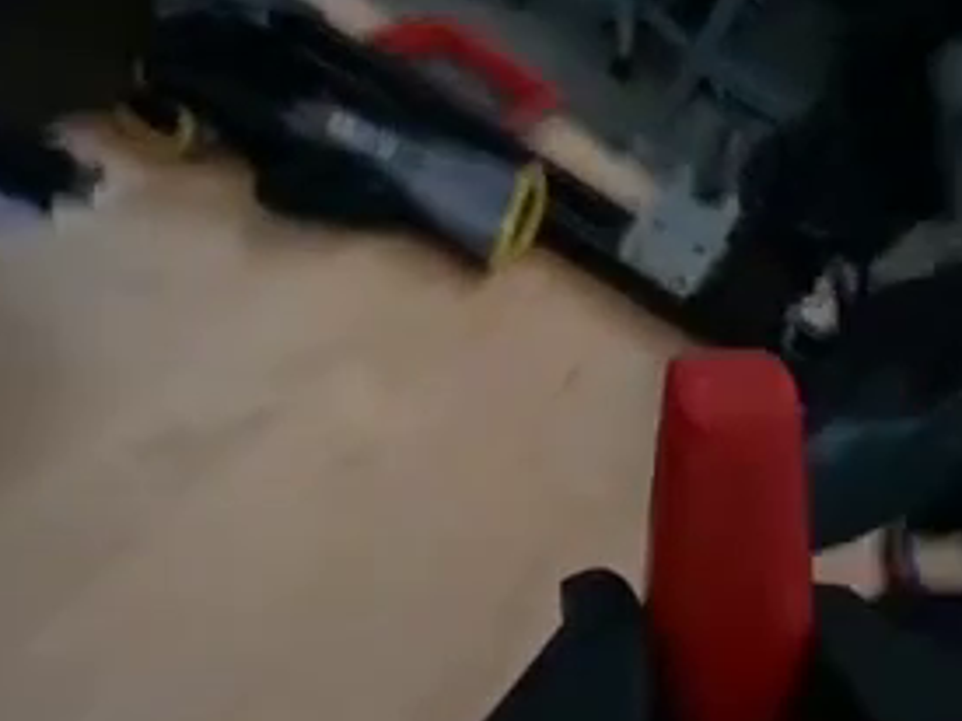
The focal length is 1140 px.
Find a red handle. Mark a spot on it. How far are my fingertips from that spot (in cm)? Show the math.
Where the fingertips would meet: pixel (710, 638), depth ≈ 11.0 cm
Red handle: pixel (414, 40), depth ≈ 76.7 cm
Ahead = object depth − fingertip depth = 76.7 − 11.0 = 65.7 cm
Right of the fingertips ≈ -13.9 cm
Down from the fingertips ≈ -29.1 cm
Distance = √(ahead² + right² + down²) = √(65.7² + (-13.9)² + (-29.1)²) = 73.2 cm
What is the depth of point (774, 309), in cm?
65.7
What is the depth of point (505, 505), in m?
0.48
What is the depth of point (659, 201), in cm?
73.8
